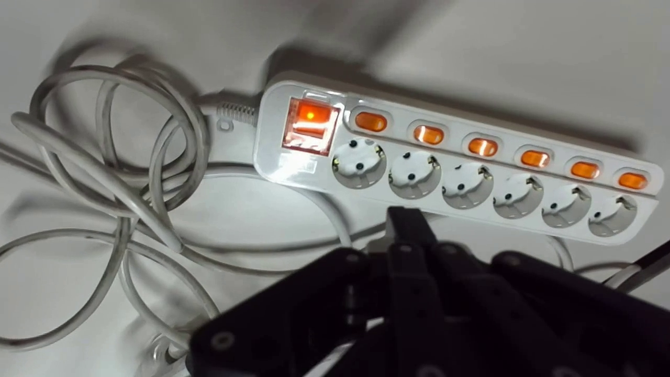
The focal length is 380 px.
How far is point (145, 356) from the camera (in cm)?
39.8
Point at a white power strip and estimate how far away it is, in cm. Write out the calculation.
Location: (352, 142)
Endpoints: (446, 215), (468, 113)
Span in the image = sqrt((468 - 446)^2 + (215 - 113)^2) = 104 px
Actual span ≈ 7.9 cm
Distance from the camera = focal length * actual span / span in the image = 380 * 7.9 / 104 = 28.9 cm
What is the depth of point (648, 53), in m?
0.289
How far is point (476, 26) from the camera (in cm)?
27.2
